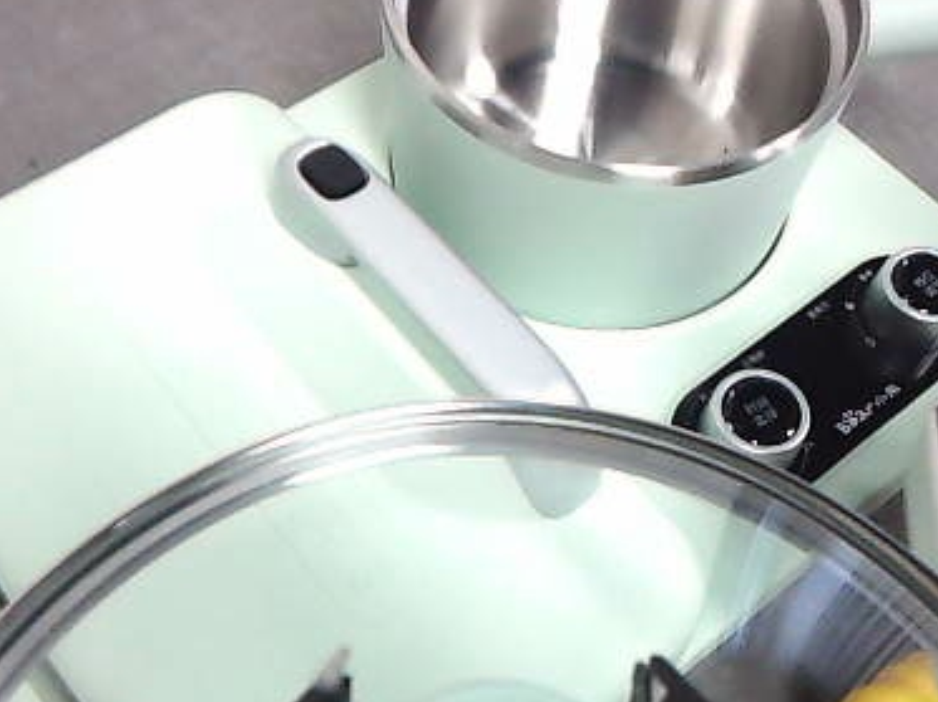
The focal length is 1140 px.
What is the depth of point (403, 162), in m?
0.40
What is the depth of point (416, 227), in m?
0.33
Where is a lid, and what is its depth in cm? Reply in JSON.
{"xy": [401, 539], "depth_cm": 32.9}
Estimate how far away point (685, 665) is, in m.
0.32
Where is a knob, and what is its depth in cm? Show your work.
Position in the image: (758, 413)
Edge pixels: (715, 390), (805, 435)
Size in pixels = sqrt((805 - 715)^2 + (435 - 390)^2) = 101 px
True size ≈ 3.2 cm
Depth = focal length * true size / size in pixels = 1140 * 3.2 / 101 = 36.1 cm
